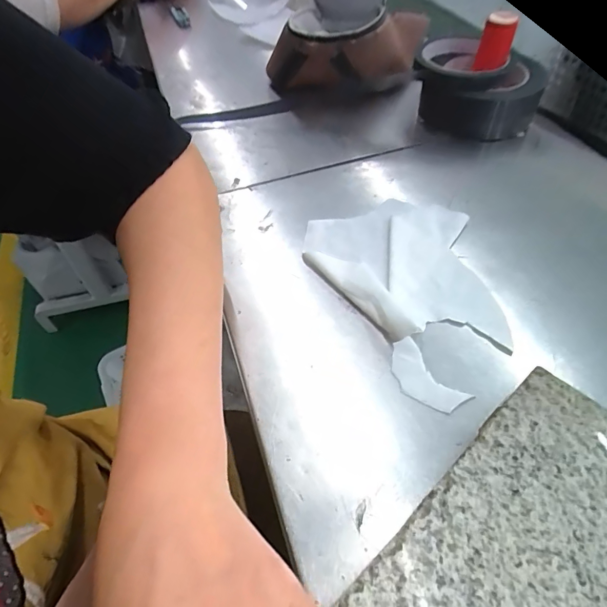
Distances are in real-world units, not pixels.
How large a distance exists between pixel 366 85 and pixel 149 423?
0.447m

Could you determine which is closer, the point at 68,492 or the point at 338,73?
the point at 68,492

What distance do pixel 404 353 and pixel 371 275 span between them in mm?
68

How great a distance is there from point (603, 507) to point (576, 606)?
4.7 centimetres

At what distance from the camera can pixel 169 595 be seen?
0.438 ft

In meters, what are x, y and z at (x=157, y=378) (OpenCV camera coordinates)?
(-0.066, 0.034, 0.183)

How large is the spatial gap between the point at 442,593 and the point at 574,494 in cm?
8.3

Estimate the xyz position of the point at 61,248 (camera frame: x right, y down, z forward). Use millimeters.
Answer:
(-631, -144, 1063)

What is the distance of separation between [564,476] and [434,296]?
0.139 metres

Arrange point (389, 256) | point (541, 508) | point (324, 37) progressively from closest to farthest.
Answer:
1. point (541, 508)
2. point (389, 256)
3. point (324, 37)

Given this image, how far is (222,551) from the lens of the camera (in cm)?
15.1

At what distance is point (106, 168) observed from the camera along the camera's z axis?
24.9 cm

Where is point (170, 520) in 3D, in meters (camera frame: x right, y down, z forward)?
(-0.050, 0.081, 0.152)

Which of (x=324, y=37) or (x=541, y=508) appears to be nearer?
(x=541, y=508)

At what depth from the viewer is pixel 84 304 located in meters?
1.211

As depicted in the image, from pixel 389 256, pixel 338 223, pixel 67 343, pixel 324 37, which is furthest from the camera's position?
pixel 67 343

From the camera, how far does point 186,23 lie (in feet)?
2.306

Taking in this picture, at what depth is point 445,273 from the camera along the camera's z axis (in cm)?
31.5

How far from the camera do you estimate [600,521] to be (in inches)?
7.67

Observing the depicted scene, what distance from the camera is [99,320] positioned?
1262mm

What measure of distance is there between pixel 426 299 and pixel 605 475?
0.146 m

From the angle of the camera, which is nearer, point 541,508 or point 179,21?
point 541,508

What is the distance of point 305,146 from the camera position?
0.448m
